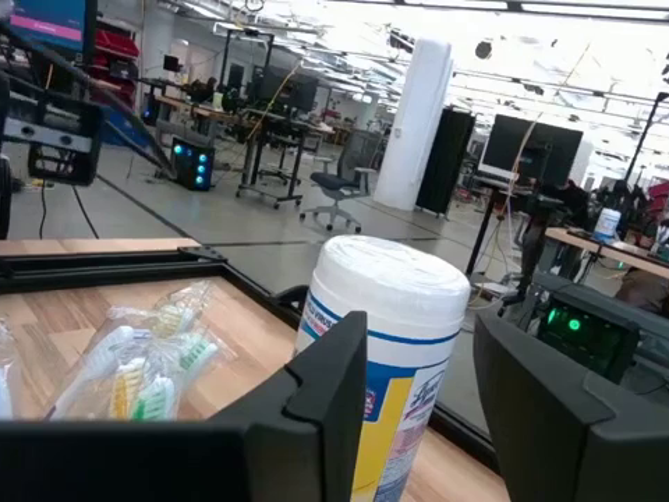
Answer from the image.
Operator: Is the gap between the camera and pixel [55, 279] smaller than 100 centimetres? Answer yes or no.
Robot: Yes
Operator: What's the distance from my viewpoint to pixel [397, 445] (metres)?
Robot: 0.29 metres
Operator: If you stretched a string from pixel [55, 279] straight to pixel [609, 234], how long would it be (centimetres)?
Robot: 296 centimetres
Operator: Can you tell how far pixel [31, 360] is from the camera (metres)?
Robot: 0.46 metres
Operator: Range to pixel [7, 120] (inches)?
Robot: 11 inches
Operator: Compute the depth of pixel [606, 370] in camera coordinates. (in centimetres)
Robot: 246 centimetres
